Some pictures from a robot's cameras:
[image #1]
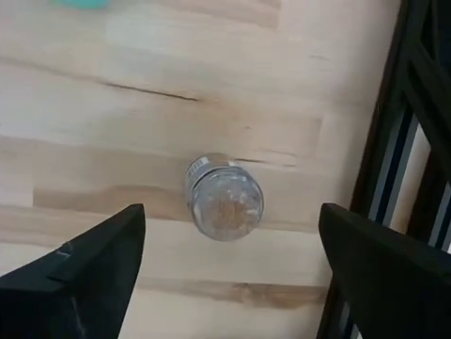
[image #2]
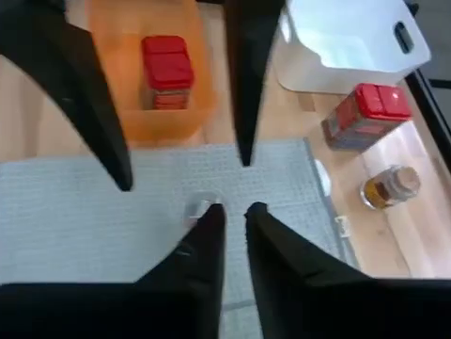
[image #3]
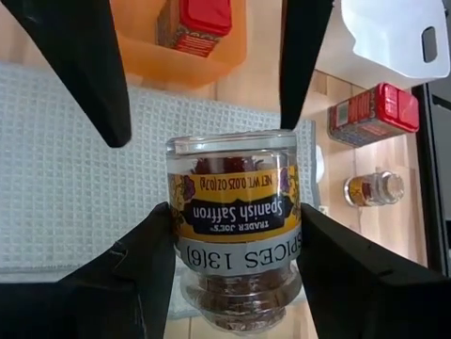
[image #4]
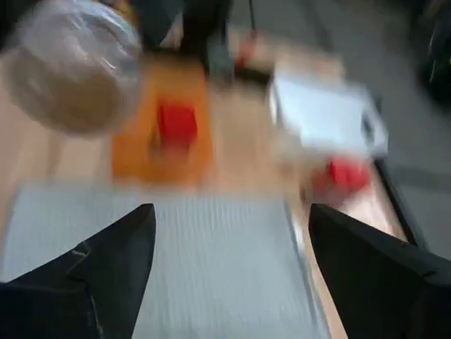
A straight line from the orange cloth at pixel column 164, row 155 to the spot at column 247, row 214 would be 144 millimeters long.
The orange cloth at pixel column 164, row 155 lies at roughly 361 millimeters from the camera.
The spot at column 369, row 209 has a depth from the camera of 526 millimeters.
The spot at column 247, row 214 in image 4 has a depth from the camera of 426 millimeters.
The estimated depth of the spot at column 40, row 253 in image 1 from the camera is 204 millimeters.
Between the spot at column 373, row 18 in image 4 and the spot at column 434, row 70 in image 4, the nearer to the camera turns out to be the spot at column 434, row 70 in image 4.
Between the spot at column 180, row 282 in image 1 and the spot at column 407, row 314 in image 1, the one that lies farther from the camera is the spot at column 180, row 282 in image 1.
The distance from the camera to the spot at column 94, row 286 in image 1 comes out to 66 millimeters.
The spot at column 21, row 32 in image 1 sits 170 millimeters from the camera.
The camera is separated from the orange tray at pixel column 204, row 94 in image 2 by 325 millimeters.
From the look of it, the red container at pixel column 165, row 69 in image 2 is 296 millimeters from the camera.
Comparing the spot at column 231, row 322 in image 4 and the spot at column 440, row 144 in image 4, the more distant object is the spot at column 440, row 144 in image 4.
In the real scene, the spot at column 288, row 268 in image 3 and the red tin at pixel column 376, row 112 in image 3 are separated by 312 millimeters, point to point.
